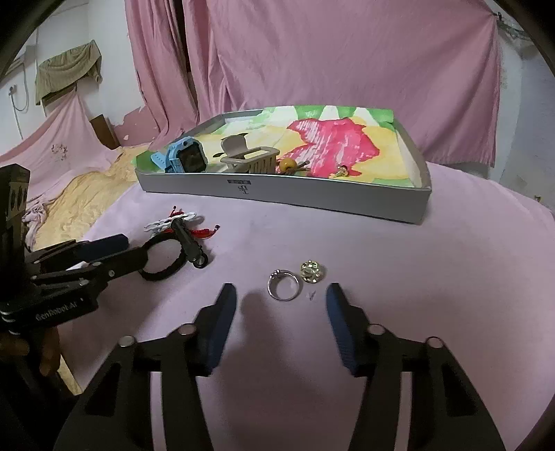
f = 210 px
> How far does the camera sit from pixel (340, 56), in metres?
0.639 m
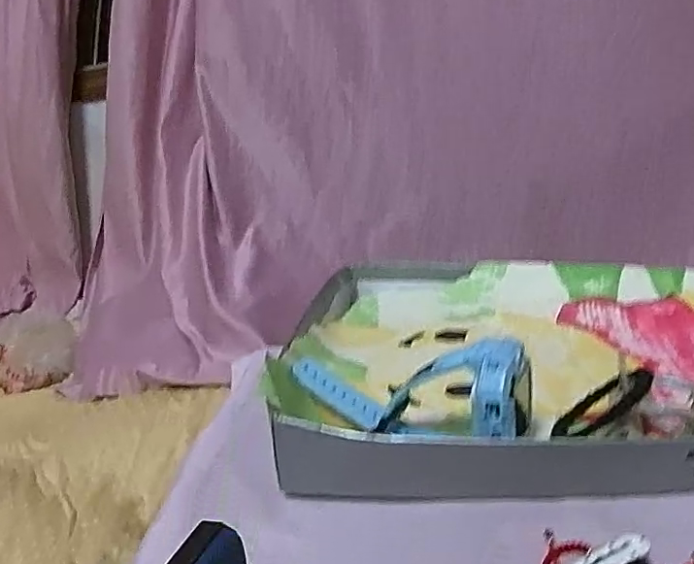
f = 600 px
> How far does the camera sit from pixel (141, 328), in metres?
0.928 m
